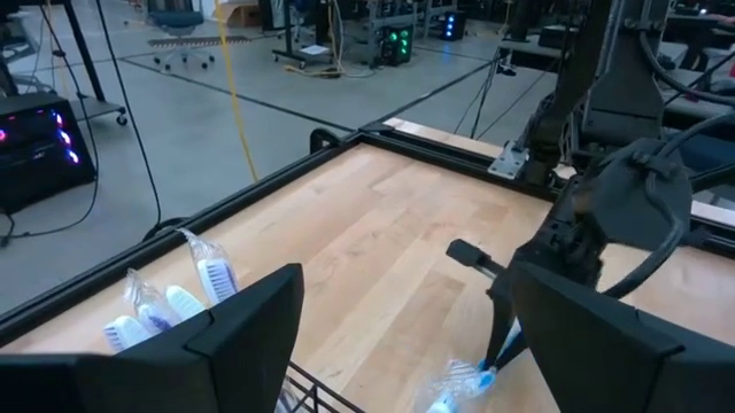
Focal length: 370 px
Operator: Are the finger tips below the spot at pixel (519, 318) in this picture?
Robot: No.
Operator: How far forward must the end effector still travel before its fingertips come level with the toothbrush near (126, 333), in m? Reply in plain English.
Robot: Moving straight along its axis, the tool tip reaches the level of the toothbrush near (126, 333) after 0.047 meters.
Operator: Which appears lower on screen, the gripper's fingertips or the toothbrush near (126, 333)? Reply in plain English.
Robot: In the picture, the toothbrush near (126, 333) appears lower than the gripper's fingertips.
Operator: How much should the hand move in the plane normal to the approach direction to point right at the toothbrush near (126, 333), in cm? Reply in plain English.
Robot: The in-plane displacement from the gripper axis to the toothbrush near (126, 333) amounts to 12.5 centimeters to the left and 5.9 centimeters down.
